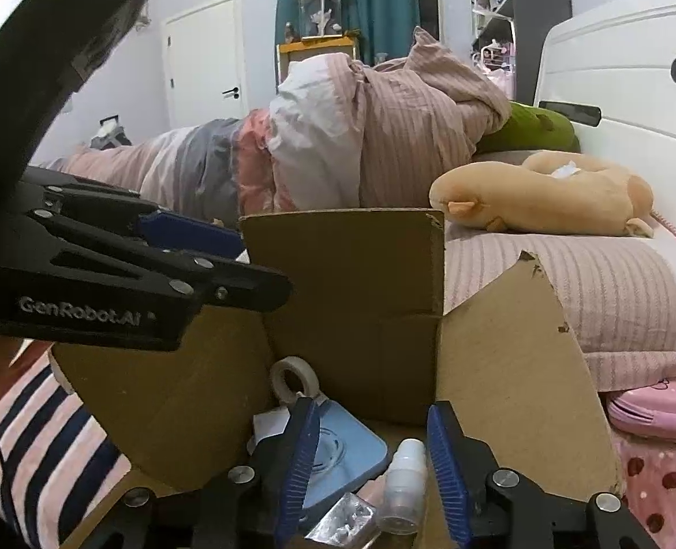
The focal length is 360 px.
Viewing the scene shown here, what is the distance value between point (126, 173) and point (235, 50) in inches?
112.32

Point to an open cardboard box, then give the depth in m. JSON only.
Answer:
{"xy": [358, 295], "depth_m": 0.227}

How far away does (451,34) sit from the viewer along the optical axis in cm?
235.2

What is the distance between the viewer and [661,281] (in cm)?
23.0

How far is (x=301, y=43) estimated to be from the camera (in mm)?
2424

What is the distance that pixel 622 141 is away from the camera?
0.551 m

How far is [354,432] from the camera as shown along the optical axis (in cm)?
23.0

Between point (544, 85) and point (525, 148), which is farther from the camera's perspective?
point (544, 85)

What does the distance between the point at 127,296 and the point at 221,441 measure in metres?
0.175

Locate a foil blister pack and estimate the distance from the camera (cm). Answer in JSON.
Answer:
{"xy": [343, 520], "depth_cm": 16.9}

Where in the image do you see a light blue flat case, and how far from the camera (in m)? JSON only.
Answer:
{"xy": [340, 454], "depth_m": 0.214}

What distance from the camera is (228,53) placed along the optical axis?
278.9 centimetres

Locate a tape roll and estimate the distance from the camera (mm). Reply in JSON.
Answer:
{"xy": [294, 379], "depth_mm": 272}

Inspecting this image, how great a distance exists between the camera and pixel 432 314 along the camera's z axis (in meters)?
0.216

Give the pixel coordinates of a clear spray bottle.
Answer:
(403,489)

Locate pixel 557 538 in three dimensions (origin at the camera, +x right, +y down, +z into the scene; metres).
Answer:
(0.048, 0.057, 0.050)

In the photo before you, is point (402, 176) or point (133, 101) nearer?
point (402, 176)

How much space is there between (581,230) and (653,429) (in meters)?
0.261

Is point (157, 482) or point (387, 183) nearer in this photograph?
point (157, 482)

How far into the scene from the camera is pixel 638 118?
478 millimetres

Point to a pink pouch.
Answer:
[668,407]

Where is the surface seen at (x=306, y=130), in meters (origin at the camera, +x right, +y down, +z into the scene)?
(-0.059, -0.253, 0.588)

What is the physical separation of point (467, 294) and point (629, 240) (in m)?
0.231
